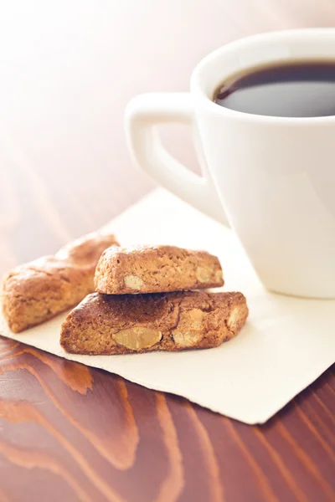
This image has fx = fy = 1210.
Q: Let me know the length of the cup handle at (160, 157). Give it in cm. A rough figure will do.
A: approximately 6 cm
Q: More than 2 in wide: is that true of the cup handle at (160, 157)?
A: no
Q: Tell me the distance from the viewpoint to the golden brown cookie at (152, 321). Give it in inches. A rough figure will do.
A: approximately 16 in
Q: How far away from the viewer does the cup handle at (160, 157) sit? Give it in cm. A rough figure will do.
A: approximately 45 cm
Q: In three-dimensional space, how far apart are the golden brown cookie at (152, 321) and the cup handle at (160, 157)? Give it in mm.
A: approximately 72 mm
